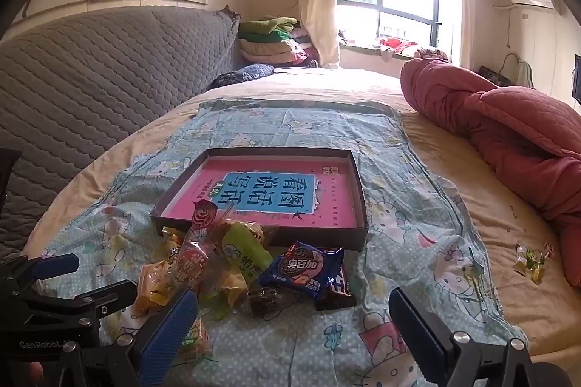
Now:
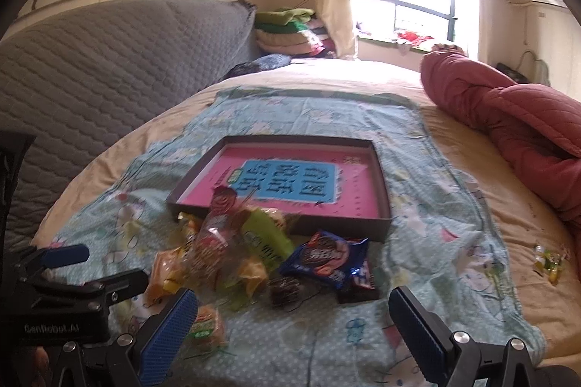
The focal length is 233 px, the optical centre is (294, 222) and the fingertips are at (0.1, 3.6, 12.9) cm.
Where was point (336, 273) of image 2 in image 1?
[312, 282]
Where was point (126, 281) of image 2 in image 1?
[115, 293]
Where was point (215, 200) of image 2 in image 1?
[197, 214]
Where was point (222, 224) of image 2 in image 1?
[203, 237]
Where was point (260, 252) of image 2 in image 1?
[240, 264]
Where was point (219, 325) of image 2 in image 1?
[203, 334]
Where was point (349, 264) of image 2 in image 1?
[325, 273]
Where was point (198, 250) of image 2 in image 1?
[181, 262]
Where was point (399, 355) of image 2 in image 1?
[377, 359]
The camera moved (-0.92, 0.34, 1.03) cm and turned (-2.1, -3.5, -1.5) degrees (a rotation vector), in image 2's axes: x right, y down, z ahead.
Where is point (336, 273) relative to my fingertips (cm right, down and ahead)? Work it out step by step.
Match in image 1: (312, 282)
Lens distortion: too large to triangulate
Estimated depth ≈ 20.2 cm
Right of the camera ≈ 3.8 cm
Down from the camera ≈ 4.6 cm
Offset = (right, down, depth) - fingertips = (3.8, 4.6, 20.2) - (0.1, 3.6, 12.9) = (3.7, 1.0, 7.3) cm
Between the fingers? no
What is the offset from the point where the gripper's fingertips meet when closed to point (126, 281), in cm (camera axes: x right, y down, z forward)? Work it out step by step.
Match in image 1: (115, 293)
Lens distortion: too large to triangulate
Estimated depth ≈ 11.9 cm
Right of the camera ≈ -10.9 cm
Down from the camera ≈ 3.8 cm
Offset = (right, down, depth) - fingertips = (-10.9, 3.8, 11.9) - (0.1, 3.6, 12.9) = (-11.0, 0.2, -1.0) cm
Between the fingers? no
